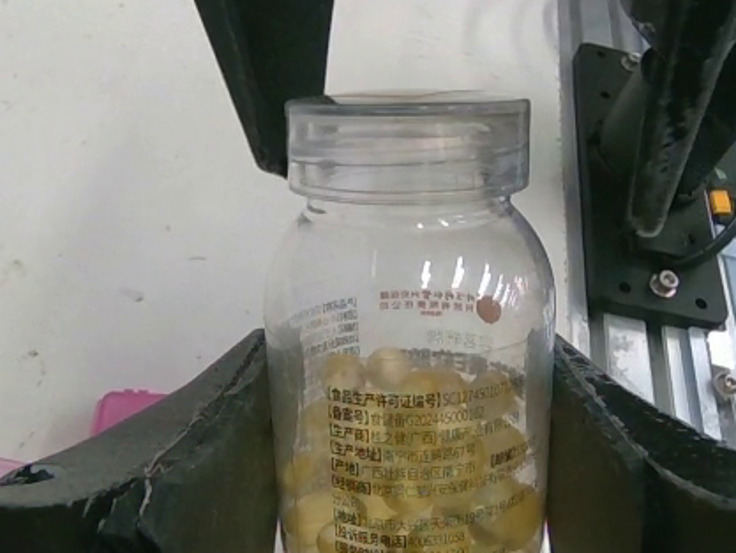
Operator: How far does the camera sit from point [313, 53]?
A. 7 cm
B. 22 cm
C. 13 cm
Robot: C
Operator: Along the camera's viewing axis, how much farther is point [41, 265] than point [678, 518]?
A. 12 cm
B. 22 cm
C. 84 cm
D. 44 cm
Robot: B
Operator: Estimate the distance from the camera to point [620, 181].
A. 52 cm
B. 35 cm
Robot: B
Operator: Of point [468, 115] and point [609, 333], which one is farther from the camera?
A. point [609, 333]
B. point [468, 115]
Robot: A
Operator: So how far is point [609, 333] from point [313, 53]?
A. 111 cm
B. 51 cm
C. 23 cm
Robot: C
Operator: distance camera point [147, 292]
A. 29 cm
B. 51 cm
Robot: A
